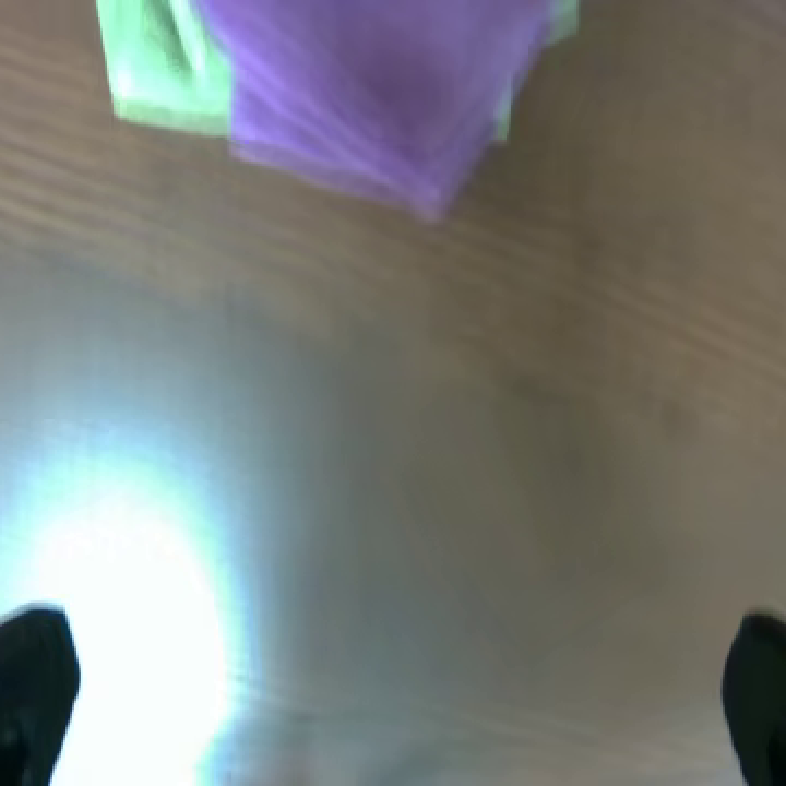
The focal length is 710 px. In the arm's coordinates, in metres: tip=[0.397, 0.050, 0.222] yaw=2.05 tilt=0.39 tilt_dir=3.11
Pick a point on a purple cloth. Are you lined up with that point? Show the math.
Purple cloth: at (376, 79)
Going straight down, the gripper lands at: (292, 409)
Offset right in the picture: about 0.027 m
Offset up in the picture: about 0.125 m
Picture right, in the arm's axes = (cos(yaw), sin(yaw)) = (cos(2.05), sin(2.05)) = (-0.461, 0.887)
Picture up, in the arm's axes = (-sin(yaw), cos(yaw)) = (-0.887, -0.461)
Move = offset right * picture right + offset up * picture up = 0.027 * (-0.461, 0.887) + 0.125 * (-0.887, -0.461) = (-0.123, -0.034) m
New position = tip + move = (0.397, 0.050) + (-0.123, -0.034) = (0.274, 0.016) m
Length of the move = sqrt((-0.123)^2 + (-0.034)^2) = 0.128 m
Lined up (within 0.02 m)? 0.128 >= 0.02, so no
